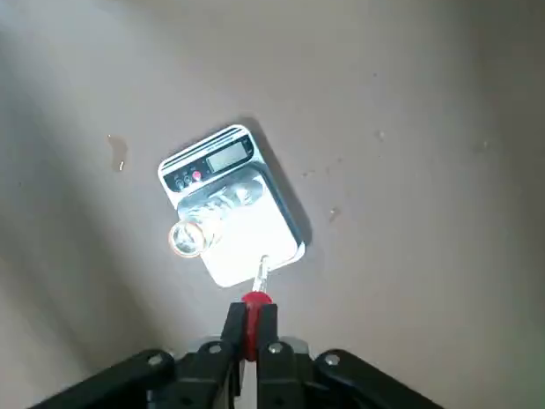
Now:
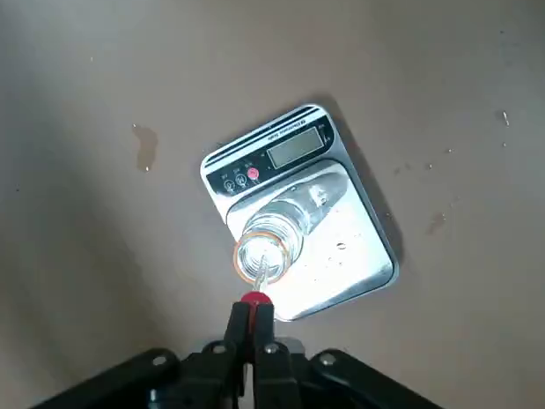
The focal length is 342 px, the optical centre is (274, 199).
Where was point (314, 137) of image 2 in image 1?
[240, 150]
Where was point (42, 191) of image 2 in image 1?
[38, 185]
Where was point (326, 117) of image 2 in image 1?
[247, 135]
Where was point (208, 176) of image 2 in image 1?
[164, 177]
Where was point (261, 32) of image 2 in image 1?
[200, 67]
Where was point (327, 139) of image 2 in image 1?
[249, 151]
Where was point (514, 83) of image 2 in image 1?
[386, 111]
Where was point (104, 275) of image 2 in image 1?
[89, 251]
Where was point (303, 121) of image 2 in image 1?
[231, 137]
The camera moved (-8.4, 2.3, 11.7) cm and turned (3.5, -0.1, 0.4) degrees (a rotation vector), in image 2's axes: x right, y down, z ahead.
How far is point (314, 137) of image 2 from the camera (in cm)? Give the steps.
Match in image 1: (240, 150)
Lens distortion: small
With the camera's turn undone = (240, 150) rotated by (-3.5, 0.1, -0.4) degrees = (241, 171)
Parallax in x = 241 - 314 = -73 px
Pixels from centre = 241 - 274 = -33 px
Depth = (focal length * move right - pixels from centre * move ahead) / parallax = (342 * (-8.4) - (-33) * 11.7) / (-73) = (-2872.8 - (-386.1)) / (-73) = -2486.7 / (-73) = 34.1 cm
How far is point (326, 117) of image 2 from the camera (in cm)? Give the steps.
Match in image 1: (247, 135)
Lens distortion: small
With the camera's turn undone = (247, 135) rotated by (-3.5, 0.1, -0.4) degrees = (247, 157)
Parallax in x = 247 - 326 = -79 px
Pixels from centre = 247 - 274 = -27 px
Depth = (focal length * move right - pixels from centre * move ahead) / parallax = (342 * (-8.4) - (-27) * 11.7) / (-79) = (-2872.8 - (-315.9)) / (-79) = -2556.9 / (-79) = 32.4 cm
